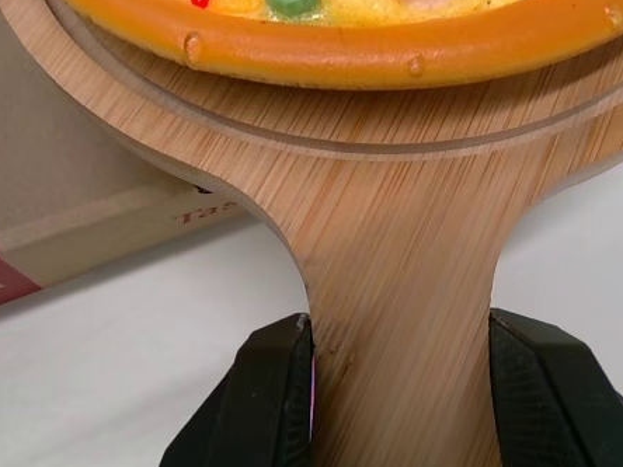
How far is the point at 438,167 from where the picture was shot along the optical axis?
0.100m

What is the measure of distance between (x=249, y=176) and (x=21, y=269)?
7.7 centimetres

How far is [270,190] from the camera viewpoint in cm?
10.4

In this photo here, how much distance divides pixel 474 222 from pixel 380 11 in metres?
0.042

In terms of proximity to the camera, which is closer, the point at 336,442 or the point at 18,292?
the point at 336,442

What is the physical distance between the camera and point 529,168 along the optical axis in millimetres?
99

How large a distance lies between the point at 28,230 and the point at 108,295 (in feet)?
0.162

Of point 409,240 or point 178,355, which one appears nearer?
point 409,240

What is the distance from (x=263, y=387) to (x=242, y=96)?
0.199ft

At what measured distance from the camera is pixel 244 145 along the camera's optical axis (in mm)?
108

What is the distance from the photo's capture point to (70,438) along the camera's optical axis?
163 millimetres

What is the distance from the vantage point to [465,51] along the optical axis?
89mm

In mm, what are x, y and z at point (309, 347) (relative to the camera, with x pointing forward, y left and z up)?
(89, 0, -19)

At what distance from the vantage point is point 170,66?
0.114 m

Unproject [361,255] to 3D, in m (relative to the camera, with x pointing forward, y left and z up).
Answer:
(0.096, -0.009, -0.004)

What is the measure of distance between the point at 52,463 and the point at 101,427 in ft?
0.053

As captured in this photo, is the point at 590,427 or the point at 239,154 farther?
the point at 239,154

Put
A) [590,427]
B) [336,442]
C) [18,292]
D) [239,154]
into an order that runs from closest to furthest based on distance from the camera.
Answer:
1. [590,427]
2. [336,442]
3. [239,154]
4. [18,292]

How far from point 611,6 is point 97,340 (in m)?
0.160

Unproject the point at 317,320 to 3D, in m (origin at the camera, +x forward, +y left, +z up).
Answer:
(0.093, -0.001, -0.015)

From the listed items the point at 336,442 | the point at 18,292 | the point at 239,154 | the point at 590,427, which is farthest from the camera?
the point at 18,292

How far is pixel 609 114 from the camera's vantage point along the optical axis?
10.3 cm

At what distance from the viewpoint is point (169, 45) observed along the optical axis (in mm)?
97
